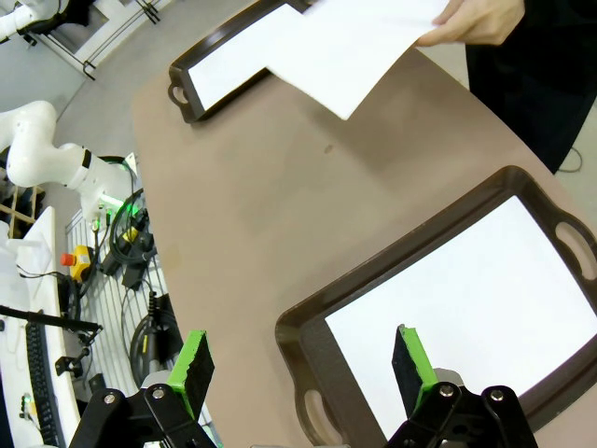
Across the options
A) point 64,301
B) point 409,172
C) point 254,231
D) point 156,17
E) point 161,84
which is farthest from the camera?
point 156,17

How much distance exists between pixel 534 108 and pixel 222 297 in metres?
0.69

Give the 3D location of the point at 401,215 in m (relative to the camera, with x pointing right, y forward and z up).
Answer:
(0.135, 0.434, 0.025)

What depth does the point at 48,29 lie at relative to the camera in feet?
8.23

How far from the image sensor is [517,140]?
394mm

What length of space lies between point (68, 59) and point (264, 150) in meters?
4.15

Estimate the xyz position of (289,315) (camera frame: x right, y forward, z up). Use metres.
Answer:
(-0.013, 0.421, -0.105)

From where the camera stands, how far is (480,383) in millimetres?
321

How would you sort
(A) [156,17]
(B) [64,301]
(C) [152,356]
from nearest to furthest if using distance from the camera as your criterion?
(C) [152,356]
(B) [64,301]
(A) [156,17]

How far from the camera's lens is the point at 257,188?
54.3 cm

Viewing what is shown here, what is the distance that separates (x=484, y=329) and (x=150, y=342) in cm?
63.2

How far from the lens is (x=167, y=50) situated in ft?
8.65

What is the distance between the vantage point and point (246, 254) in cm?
51.0

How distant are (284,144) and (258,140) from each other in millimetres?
56

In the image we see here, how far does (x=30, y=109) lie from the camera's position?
0.60 m

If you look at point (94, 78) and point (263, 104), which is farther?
point (94, 78)

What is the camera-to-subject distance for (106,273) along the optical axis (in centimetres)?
81.2

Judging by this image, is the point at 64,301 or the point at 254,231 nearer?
the point at 254,231

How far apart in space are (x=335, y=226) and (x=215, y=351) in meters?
0.26

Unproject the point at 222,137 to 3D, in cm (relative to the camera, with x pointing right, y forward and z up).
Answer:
(-14.8, 61.6, 18.3)

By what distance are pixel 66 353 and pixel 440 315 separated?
1008 mm

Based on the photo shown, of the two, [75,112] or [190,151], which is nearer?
[190,151]

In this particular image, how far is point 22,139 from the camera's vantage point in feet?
1.87
